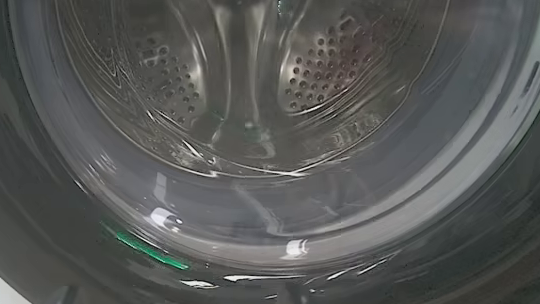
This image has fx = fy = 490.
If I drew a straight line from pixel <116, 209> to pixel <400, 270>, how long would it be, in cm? about 21.3 cm
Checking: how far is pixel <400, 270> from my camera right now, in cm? about 35.8 cm
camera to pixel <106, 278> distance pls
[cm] about 34.4 cm
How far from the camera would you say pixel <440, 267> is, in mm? about 358 mm
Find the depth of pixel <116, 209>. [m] about 0.362 m
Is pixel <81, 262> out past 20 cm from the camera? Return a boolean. true
